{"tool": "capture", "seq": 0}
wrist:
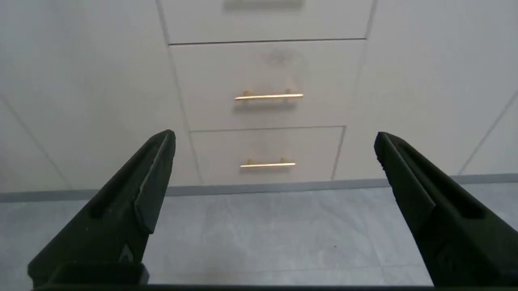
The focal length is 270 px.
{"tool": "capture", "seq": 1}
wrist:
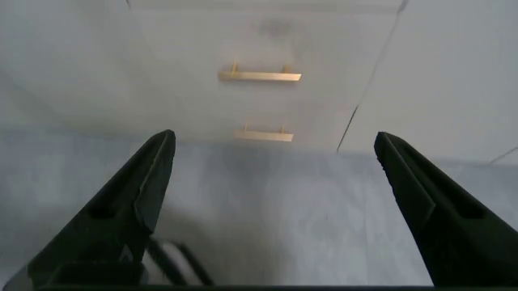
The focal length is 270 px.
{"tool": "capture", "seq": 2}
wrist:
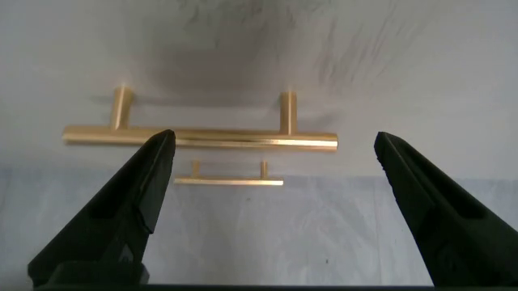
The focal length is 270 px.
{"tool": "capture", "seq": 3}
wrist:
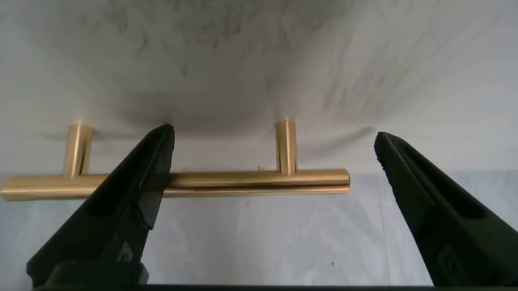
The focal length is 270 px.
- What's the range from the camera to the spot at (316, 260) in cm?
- 51.0 cm
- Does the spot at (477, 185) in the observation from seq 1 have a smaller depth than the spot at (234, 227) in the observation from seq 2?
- No
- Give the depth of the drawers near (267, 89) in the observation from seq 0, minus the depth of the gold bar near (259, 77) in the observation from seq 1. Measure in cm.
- 11.4 cm
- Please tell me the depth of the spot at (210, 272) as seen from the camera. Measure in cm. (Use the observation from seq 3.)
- 49.8 cm
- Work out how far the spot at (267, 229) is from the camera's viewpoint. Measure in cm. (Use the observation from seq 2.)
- 53.3 cm
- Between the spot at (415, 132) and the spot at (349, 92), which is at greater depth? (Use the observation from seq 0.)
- The spot at (415, 132)
